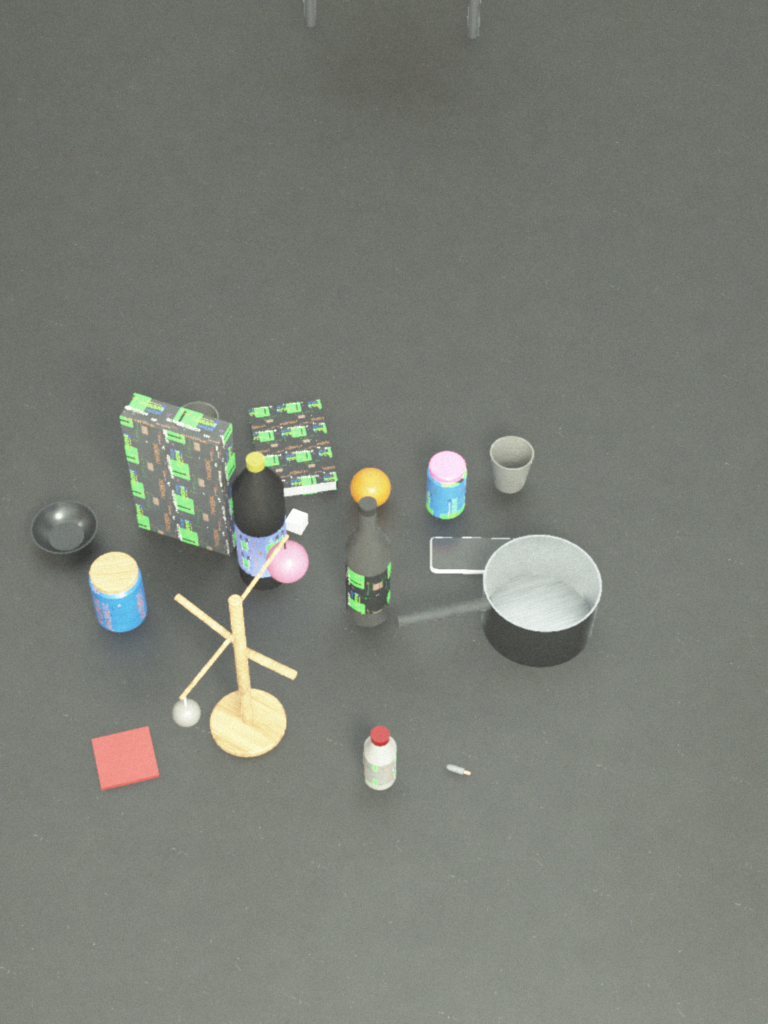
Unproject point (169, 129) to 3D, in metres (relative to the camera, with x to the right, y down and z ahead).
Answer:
(-0.472, -0.841, 3.773)

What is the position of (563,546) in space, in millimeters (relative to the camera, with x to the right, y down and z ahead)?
(310, 60, 2960)

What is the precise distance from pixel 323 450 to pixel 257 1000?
1049mm

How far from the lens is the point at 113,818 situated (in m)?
2.747

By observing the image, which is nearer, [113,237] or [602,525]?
[602,525]

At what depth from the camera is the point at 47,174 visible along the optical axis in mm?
3680

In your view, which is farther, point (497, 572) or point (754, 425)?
point (754, 425)

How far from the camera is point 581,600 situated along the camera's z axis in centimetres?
300.8

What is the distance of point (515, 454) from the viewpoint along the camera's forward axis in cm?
315.8

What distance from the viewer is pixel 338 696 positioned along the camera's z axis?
2.889 metres

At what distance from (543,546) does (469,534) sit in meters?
0.175

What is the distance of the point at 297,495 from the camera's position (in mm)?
3150

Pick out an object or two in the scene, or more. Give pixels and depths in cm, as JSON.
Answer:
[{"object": "bottle", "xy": [257, 519], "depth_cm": 285.8}]

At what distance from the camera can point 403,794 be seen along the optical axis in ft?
9.111

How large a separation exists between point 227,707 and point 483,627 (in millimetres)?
464

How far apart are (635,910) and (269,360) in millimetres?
1304

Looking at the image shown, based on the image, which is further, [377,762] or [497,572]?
[497,572]

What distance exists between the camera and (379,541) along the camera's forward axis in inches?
110.89
